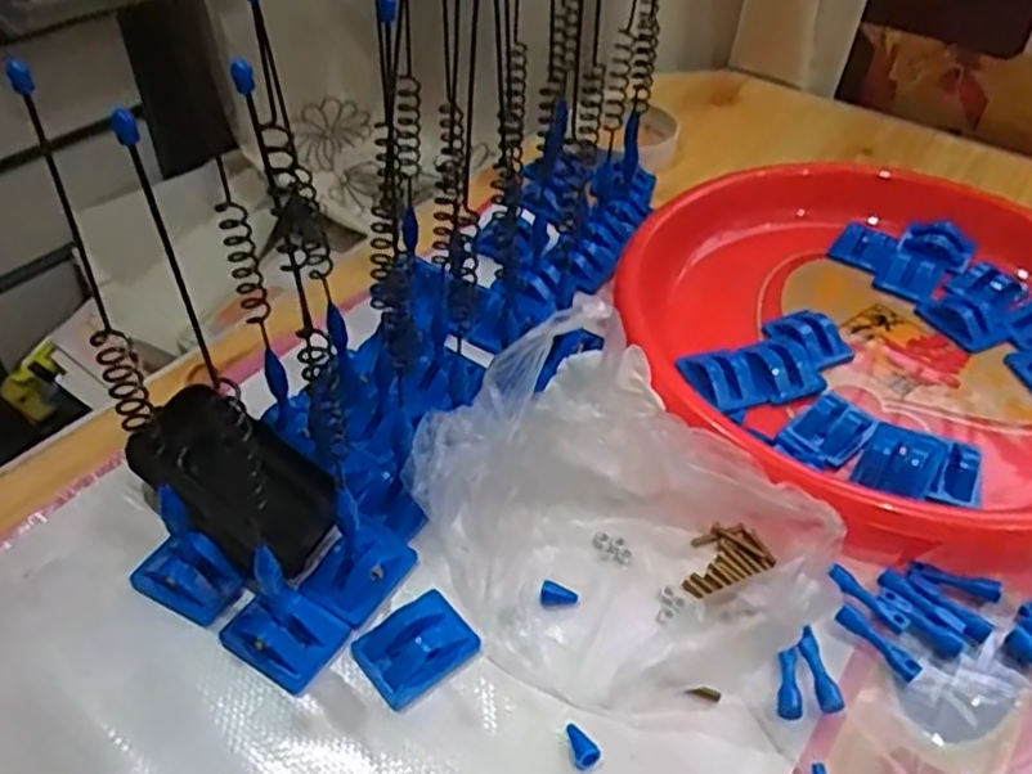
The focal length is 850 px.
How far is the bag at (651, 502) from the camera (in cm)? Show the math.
Opposite edges: (429, 414), (731, 693)
Physical size: about 17.8 cm
Apparent size = sqrt((731 - 429)^2 + (693 - 414)^2) = 411 px
Depth = focal length * physical size / apparent size = 850 * 17.8 / 411 = 36.8 cm
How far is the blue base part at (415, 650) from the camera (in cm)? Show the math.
Opposite edges: (371, 682), (460, 616)
Physical size: about 4.5 cm
Apparent size = sqrt((460 - 371)^2 + (682 - 616)^2) = 111 px
Depth = focal length * physical size / apparent size = 850 * 4.5 / 111 = 34.5 cm
